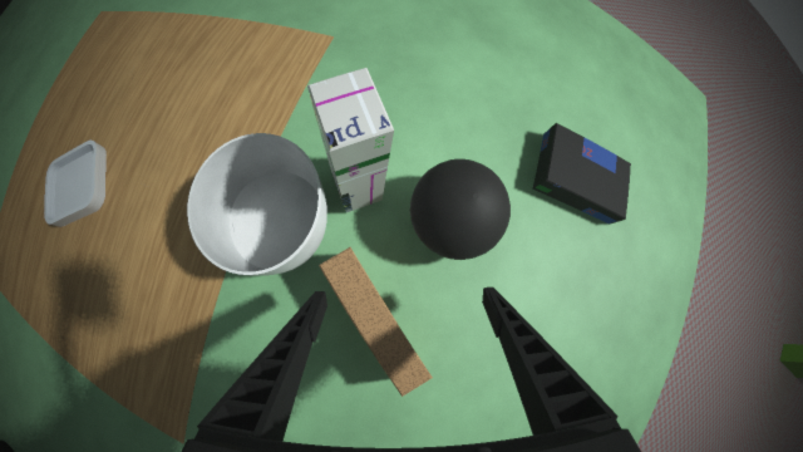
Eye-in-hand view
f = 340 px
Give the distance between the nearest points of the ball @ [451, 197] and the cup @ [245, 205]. 4.6 centimeters
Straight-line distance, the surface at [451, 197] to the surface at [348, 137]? 6.6 centimeters
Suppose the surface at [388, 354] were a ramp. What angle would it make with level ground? 0 deg
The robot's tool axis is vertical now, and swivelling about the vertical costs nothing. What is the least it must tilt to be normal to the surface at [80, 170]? 0 deg
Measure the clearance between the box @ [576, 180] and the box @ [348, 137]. 10.6 centimeters
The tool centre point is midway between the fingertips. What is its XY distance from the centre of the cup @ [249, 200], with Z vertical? 8.7 centimeters
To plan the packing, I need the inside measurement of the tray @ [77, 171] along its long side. 6.6 centimeters
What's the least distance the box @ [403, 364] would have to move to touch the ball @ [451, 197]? 3.5 centimeters
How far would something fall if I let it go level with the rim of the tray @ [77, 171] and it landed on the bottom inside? 1.1 centimeters
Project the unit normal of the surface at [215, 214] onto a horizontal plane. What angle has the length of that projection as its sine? 85 deg
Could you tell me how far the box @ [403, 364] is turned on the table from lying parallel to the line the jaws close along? 60 deg
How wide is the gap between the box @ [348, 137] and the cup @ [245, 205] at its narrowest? 0.8 centimeters
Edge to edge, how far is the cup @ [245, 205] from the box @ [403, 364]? 0.9 centimeters
